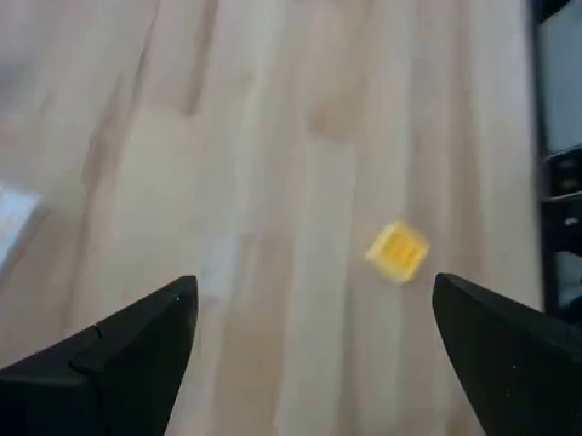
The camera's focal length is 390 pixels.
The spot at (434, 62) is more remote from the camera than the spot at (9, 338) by 148 mm.
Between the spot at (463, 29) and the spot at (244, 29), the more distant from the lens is the spot at (463, 29).
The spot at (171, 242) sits 268 mm from the camera.
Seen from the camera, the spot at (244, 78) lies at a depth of 313 mm.
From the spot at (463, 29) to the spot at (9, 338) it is 463 mm.
